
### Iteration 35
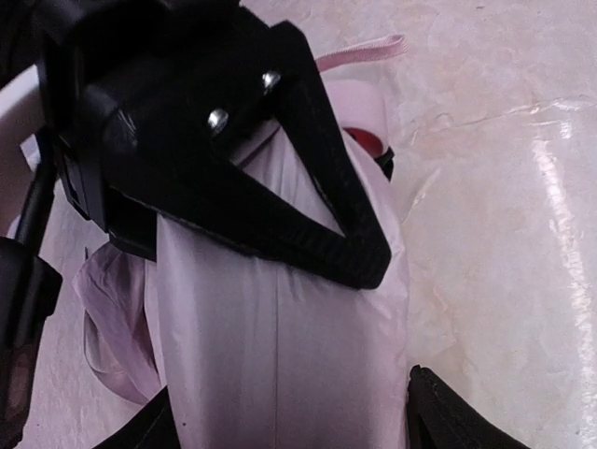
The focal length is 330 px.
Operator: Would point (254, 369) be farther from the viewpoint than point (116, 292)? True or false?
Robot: false

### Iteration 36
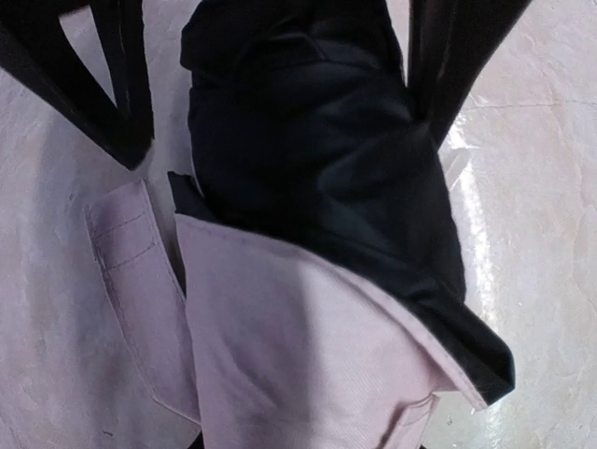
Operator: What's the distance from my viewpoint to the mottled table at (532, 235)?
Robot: It's 3.9 in away.
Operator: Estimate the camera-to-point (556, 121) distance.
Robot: Depth: 4.2 in.
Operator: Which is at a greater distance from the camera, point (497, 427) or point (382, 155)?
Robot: Point (497, 427) is the farther one.
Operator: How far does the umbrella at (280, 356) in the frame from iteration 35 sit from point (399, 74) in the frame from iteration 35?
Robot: That's roughly 5.8 in.
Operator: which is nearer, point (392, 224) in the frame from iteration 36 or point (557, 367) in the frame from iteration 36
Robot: Point (392, 224) in the frame from iteration 36 sits closer.
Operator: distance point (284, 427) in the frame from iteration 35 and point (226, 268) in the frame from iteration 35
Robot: 1.7 in or so.
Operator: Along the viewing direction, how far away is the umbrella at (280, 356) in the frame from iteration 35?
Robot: Approximately 3.0 in.
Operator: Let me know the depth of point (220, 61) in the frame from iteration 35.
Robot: That's 2.6 in.
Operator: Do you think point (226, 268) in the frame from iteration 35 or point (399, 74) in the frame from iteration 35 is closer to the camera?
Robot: Looks like point (226, 268) in the frame from iteration 35.
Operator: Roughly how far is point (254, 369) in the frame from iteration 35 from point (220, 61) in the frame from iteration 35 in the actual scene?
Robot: That's roughly 2.8 in.
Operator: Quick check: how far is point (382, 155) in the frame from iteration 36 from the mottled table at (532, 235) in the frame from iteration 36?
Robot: approx 3.2 in
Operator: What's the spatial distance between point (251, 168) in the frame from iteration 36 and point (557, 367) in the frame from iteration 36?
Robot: Estimated: 5.0 in.
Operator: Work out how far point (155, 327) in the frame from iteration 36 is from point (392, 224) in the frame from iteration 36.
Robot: That's roughly 3.8 in.
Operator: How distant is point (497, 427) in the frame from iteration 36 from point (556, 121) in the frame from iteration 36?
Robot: Somewhere around 4.9 in.
